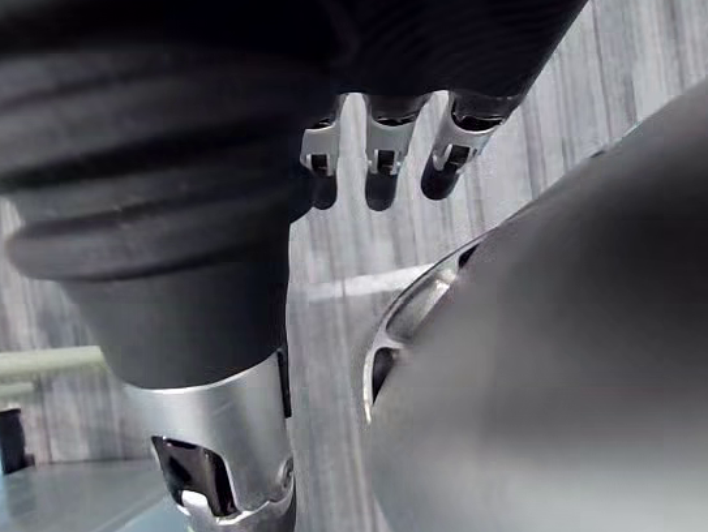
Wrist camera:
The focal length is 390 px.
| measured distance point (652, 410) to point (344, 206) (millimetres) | 580 |
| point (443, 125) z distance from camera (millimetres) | 141 |
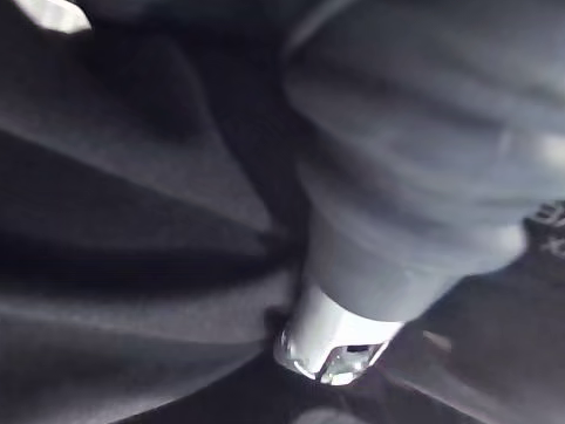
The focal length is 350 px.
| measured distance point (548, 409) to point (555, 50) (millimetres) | 71 |
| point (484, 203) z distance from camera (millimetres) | 88 |
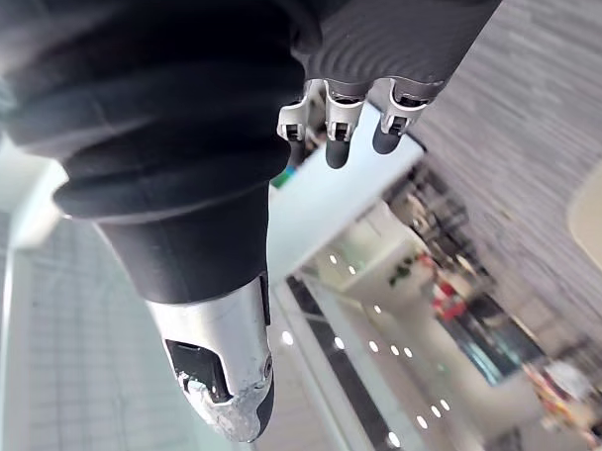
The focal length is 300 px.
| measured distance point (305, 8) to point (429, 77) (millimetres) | 58 |
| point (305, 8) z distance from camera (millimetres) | 56 |
